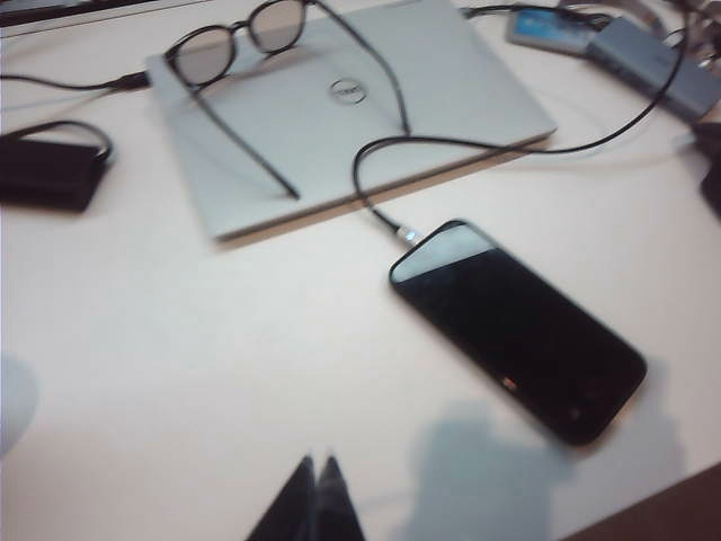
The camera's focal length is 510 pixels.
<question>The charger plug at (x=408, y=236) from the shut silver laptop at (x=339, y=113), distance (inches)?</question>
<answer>5.1 in</answer>
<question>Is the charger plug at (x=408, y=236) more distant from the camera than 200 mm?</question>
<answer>yes</answer>
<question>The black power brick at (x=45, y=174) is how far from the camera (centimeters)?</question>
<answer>36.5 cm</answer>
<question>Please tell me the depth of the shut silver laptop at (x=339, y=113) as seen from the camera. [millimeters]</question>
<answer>423 mm</answer>
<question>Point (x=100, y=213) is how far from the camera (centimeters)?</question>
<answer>37.5 cm</answer>
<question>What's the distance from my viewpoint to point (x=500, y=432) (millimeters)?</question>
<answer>307 mm</answer>
